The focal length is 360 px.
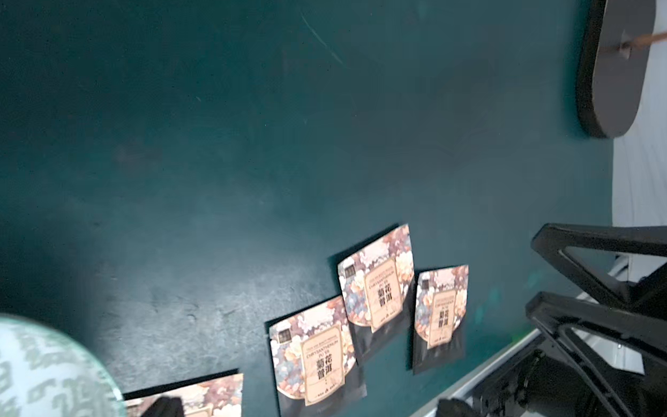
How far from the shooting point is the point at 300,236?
0.256 meters

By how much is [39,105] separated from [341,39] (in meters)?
0.188

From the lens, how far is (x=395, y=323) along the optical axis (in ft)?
1.044

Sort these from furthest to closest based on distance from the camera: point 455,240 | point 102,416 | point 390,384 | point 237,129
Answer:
1. point 455,240
2. point 390,384
3. point 237,129
4. point 102,416

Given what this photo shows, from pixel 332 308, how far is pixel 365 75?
16.8cm

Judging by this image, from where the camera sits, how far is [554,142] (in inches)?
17.68

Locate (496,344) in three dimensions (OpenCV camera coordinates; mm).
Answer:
(182, 145, 418)

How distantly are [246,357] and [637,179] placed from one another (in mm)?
635

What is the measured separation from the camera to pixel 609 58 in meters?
0.468

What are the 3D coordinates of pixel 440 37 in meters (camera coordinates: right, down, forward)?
(0.091, -0.138, 0.321)

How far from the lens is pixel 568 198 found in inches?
18.95

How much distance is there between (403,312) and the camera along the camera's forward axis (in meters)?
0.324

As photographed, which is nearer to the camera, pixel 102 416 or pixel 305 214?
pixel 102 416

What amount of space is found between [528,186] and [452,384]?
22.1 cm

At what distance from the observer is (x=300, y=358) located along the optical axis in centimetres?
26.0

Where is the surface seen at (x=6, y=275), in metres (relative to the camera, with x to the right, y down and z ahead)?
(-0.157, 0.030, 0.162)

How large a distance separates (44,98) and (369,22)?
0.215 metres

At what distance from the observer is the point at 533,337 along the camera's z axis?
0.462m

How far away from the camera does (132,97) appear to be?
0.614 feet

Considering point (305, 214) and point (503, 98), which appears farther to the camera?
point (503, 98)

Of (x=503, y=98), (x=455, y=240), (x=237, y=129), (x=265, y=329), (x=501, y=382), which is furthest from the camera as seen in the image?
(x=501, y=382)

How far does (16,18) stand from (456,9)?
12.53 inches
